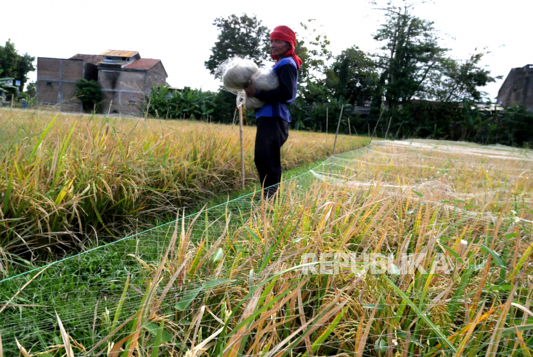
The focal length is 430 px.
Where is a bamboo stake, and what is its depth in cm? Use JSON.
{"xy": [241, 143], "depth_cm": 471.0}
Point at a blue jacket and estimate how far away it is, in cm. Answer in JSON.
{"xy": [280, 92], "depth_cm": 395.8}
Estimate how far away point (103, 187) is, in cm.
332.4
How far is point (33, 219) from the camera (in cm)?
280.5
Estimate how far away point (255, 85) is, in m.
4.060
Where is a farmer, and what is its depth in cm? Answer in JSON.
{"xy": [275, 109], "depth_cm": 409.1}
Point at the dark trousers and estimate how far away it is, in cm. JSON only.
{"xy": [270, 151], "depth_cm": 406.8}
